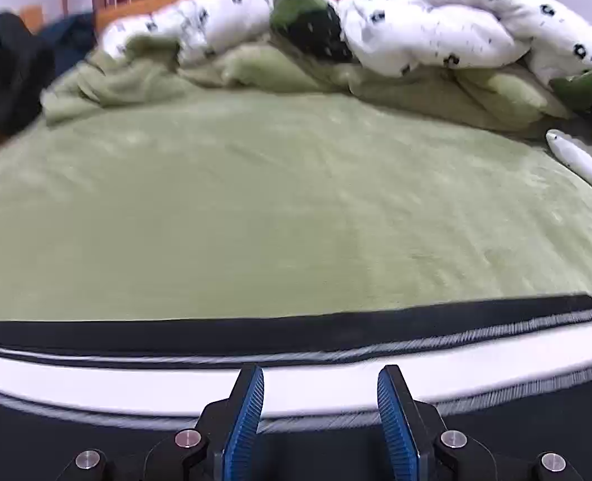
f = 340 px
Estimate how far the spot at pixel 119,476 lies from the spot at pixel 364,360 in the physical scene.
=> approx 14.5 cm
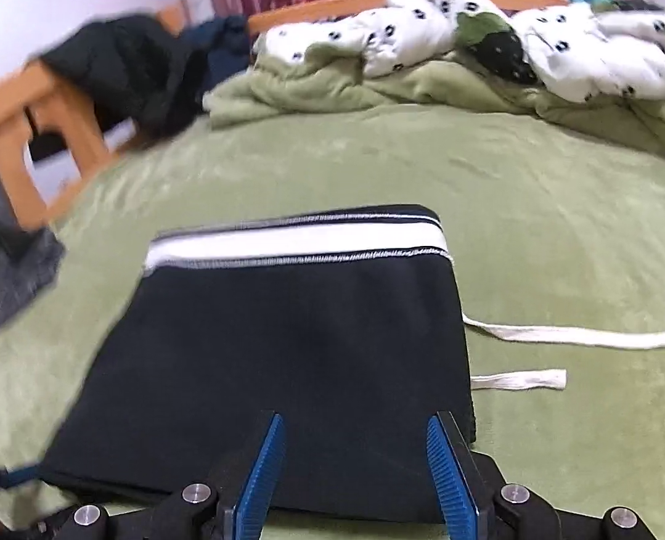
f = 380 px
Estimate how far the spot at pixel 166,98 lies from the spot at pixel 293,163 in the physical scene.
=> approx 53.5 cm
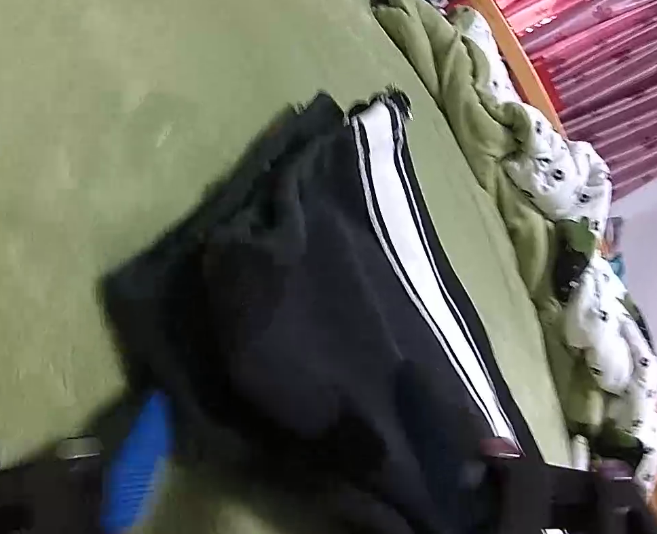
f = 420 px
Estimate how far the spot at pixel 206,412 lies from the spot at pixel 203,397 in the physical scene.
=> approx 0.4 cm
